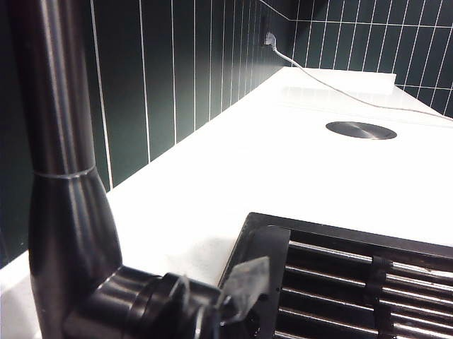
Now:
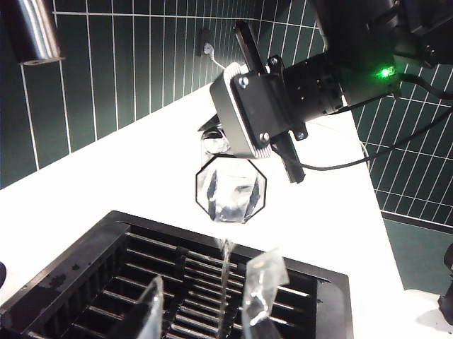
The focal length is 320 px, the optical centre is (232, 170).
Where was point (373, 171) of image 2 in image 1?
hidden
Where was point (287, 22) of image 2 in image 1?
[326, 19]
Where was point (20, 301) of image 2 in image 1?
out of view
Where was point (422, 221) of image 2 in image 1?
out of view
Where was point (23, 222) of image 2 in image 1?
[143, 236]
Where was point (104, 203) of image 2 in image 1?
[231, 205]
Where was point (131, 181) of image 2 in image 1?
[245, 179]
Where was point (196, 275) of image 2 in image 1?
[402, 296]
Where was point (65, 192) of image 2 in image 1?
[174, 196]
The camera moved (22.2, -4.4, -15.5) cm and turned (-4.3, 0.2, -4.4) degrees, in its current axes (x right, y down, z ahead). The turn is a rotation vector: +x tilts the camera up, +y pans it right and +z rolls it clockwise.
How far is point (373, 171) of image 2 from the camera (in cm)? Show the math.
Same point in image 1: hidden, so can't triangulate
Estimated depth ≈ 190.9 cm
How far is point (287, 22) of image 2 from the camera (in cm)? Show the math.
Same point in image 1: (326, 19)
Lens distortion: small
With the camera's turn undone = (326, 19) rotated by (4.3, -0.2, 4.4) degrees = (341, -3)
Shift in x = 341 - 287 = 54 px
Pixels from centre = 341 - 232 = 109 px
Depth = (focal length × move right - pixels from centre × move ahead) / shift = (320 × 22.2 - 109 × (-15.5)) / 54 = (7104 - (-1689.5)) / 54 = 8793.5 / 54 = 162.8 cm
